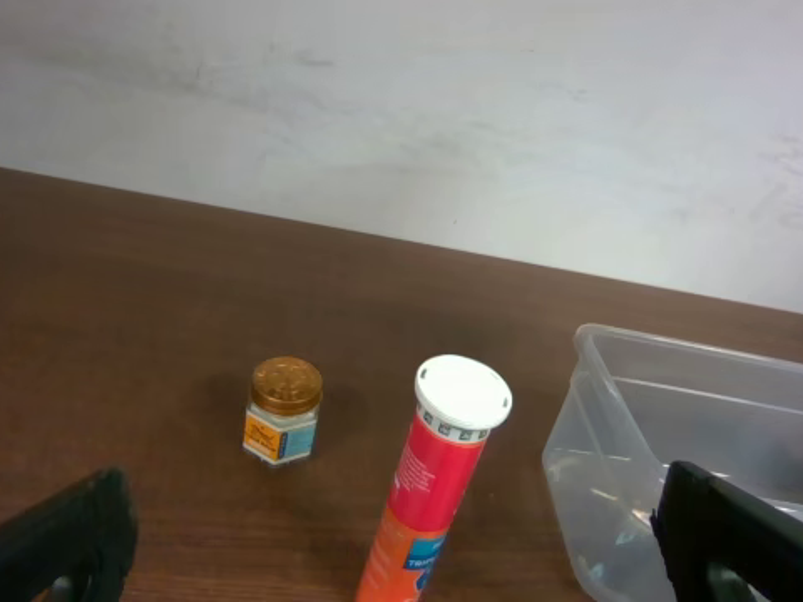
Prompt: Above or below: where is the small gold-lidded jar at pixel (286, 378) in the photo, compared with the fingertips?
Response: Above

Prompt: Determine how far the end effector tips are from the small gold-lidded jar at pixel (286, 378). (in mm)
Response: 217 millimetres

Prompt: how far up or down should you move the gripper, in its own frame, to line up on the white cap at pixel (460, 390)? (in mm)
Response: 35 millimetres down

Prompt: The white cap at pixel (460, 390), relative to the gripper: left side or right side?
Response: Right

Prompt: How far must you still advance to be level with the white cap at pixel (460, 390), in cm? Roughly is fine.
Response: 8 centimetres

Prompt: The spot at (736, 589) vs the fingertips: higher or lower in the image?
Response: Lower

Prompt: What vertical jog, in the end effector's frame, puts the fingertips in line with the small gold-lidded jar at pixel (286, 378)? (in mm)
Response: 99 millimetres down

